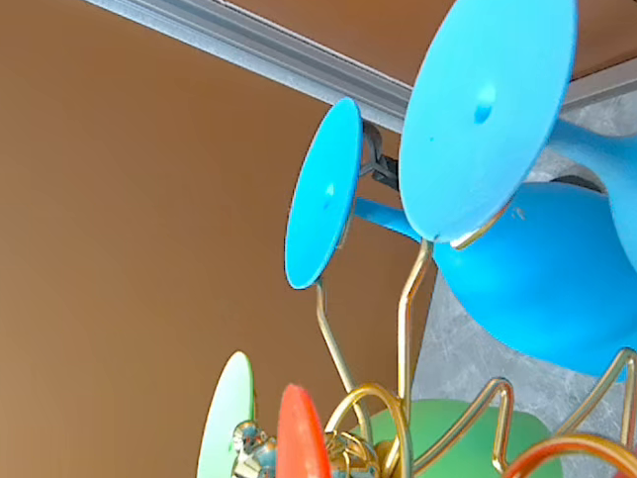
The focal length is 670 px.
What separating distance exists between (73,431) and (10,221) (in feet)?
0.697

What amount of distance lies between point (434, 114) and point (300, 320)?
1.997ft

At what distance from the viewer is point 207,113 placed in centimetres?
76.6

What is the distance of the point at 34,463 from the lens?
0.689m

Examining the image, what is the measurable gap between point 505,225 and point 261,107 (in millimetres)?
545

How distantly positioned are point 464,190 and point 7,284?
62.6cm

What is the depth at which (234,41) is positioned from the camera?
0.760 m

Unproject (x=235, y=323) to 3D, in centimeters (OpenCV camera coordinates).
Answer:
(-9.3, 9.1, 76.6)

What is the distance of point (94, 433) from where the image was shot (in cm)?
71.0

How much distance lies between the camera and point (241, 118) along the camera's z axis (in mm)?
780

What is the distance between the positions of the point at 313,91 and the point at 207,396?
13.94 inches

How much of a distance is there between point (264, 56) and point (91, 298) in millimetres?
314

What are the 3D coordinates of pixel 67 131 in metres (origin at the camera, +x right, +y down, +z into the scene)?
(-0.258, -0.103, 0.714)

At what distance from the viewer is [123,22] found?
0.737m

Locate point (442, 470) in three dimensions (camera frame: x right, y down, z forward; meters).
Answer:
(0.060, 0.105, 0.312)

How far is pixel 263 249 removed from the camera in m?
0.781

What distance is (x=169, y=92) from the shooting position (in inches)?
29.63

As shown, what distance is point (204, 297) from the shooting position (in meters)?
0.755
